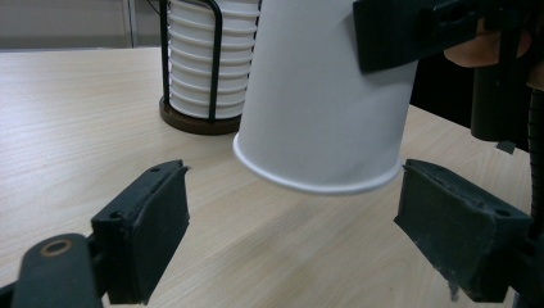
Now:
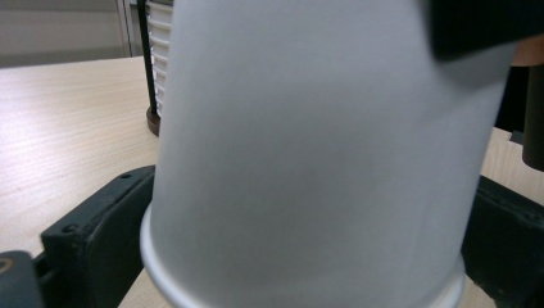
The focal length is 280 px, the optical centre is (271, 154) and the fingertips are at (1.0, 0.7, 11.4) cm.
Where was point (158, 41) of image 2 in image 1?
[177, 36]
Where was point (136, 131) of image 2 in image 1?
[150, 119]
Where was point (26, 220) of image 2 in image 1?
[54, 193]
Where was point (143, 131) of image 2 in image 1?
[156, 119]
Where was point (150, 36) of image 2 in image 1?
[169, 30]
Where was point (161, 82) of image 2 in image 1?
[177, 74]
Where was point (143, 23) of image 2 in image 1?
[163, 18]
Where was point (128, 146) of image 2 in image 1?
[144, 133]
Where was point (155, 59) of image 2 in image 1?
[172, 52]
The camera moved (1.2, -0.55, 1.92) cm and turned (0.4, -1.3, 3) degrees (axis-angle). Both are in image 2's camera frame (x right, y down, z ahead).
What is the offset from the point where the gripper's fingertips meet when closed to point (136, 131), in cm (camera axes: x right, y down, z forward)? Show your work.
Same point in image 1: (150, 119)
Lens distortion: small
Without the rotation = (150, 119) rotated by (-0.4, 1.3, -3) degrees = (156, 127)
Disparity in x = 156 − 136 = 20 px
Pixels from centre = 156 − 271 = -115 px
Depth = (focal length × move right − pixels from centre × move ahead) ÷ disparity = (280 × 1.2 − (-115) × 1.92) ÷ 20 = (336 − (-220.8)) ÷ 20 = 556.8 ÷ 20 = 27.8 cm
Right of the camera = (x − centre x) × depth ÷ focal length = (136 − 271) × 27.8 ÷ 280 = -13.4 cm
Down from the camera = (y − centre y) × depth ÷ focal length = (131 − 154) × 27.8 ÷ 280 = -2.3 cm
Offset = (right, down, depth) − fingertips = (-13.4, -2.3, 27.8) − (1.0, 0.7, 11.4) = (-14.4, -3.0, 16.4) cm
Between the fingers? no
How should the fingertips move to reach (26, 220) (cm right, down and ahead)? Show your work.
Same point in image 1: (54, 193)
Lens distortion: small
Without the rotation = (54, 193) rotated by (-0.4, 1.3, -3) degrees = (66, 205)
Disparity in x = 66 − 26 = 40 px
Pixels from centre = 66 − 271 = -205 px
Depth = (focal length × move right − pixels from centre × move ahead) ÷ disparity = (280 × 1.2 − (-205) × 1.92) ÷ 40 = (336 − (-393.6)) ÷ 40 = 729.6 ÷ 40 = 18.2 cm
Right of the camera ≈ -16.2 cm
Down from the camera ≈ 4.3 cm
Offset = (right, down, depth) − fingertips = (-16.2, 4.3, 18.2) − (1.0, 0.7, 11.4) = (-17.2, 3.6, 6.8) cm
Between the fingers? no
